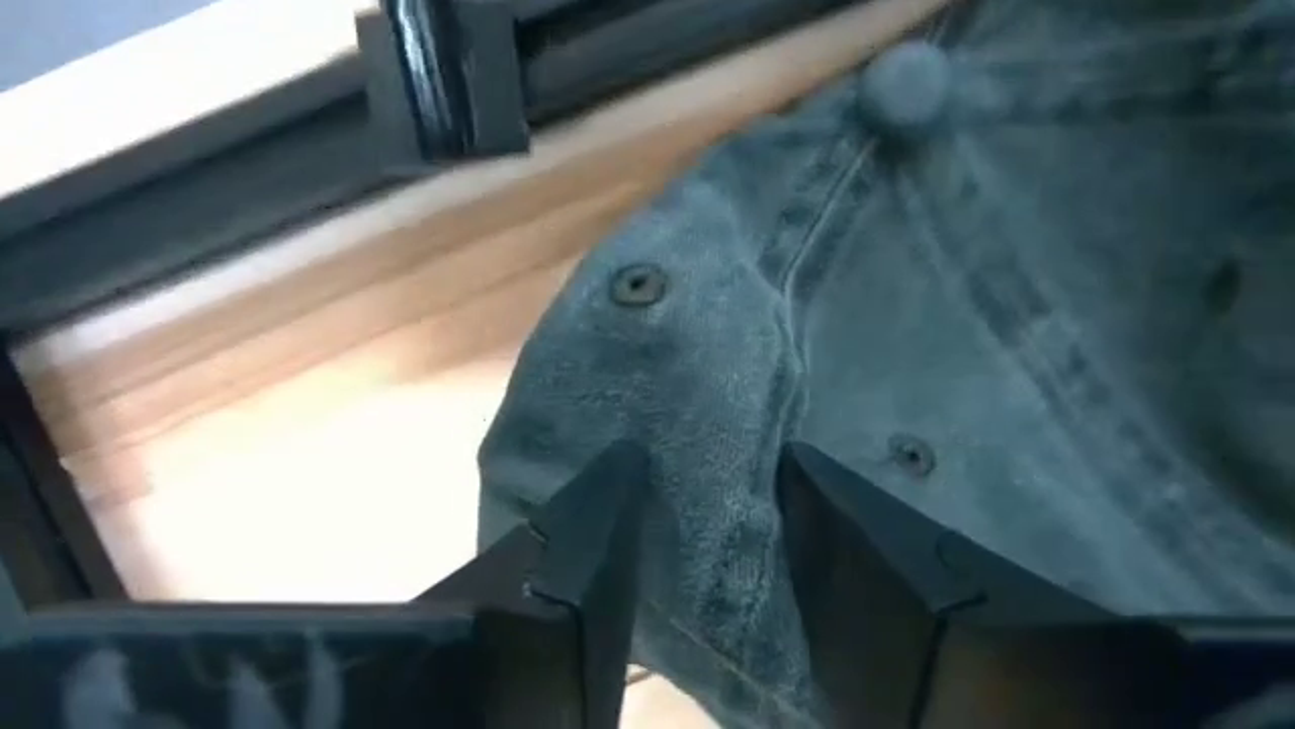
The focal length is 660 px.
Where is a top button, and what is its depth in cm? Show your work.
Pixel: (905, 79)
Endpoints: (905, 43), (905, 136)
Apparent span = 136 − 43 = 93 px
True span ≈ 1.9 cm
Depth = focal length × true span ÷ apparent span = 660 × 1.9 ÷ 93 = 13.5 cm
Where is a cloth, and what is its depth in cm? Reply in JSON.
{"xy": [960, 274], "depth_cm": 13.6}
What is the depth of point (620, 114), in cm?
13.4
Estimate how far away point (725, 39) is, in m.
0.13
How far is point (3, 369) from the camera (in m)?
0.13
